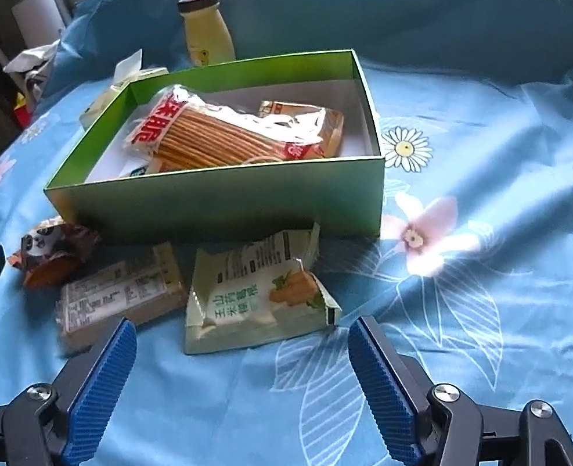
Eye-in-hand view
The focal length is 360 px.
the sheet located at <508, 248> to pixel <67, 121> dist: 62.5 cm
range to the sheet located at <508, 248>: 22.6 cm
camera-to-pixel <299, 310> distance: 21.2 cm
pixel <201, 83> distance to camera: 38.0 cm
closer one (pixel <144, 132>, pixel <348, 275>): pixel <348, 275>
